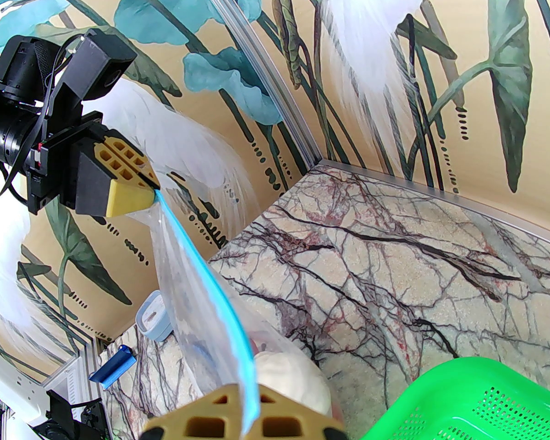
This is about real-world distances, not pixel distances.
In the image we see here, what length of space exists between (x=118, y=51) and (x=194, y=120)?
45.8 cm

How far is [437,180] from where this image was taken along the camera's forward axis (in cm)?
49.7

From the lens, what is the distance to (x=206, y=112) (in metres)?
0.625

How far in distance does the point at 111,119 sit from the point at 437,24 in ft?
1.925

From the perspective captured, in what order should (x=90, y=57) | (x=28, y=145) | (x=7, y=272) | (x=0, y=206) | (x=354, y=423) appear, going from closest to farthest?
1. (x=90, y=57)
2. (x=28, y=145)
3. (x=354, y=423)
4. (x=0, y=206)
5. (x=7, y=272)

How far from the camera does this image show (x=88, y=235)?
0.562m

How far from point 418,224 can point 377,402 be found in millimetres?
282

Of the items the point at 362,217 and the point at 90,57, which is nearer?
the point at 90,57

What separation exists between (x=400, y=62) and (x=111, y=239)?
0.641 metres

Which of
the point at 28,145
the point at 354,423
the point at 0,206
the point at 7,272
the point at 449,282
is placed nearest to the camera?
the point at 28,145

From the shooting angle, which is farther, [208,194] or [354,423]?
[208,194]

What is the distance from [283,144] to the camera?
29.56 inches

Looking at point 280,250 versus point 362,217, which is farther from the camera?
point 280,250

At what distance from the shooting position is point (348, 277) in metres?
0.453

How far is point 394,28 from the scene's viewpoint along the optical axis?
1.117 ft

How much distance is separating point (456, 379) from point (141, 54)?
0.706m

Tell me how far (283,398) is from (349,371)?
31.4cm

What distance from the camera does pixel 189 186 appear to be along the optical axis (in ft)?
2.152

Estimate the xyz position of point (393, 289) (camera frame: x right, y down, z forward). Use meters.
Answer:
(0.166, 0.096, 0.398)

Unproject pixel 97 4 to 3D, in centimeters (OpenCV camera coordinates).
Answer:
(-34.5, -44.3, 41.8)

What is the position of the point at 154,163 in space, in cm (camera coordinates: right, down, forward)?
(-24.9, -11.7, 60.0)

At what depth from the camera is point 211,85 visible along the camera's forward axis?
61.1cm

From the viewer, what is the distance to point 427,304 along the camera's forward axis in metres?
0.354
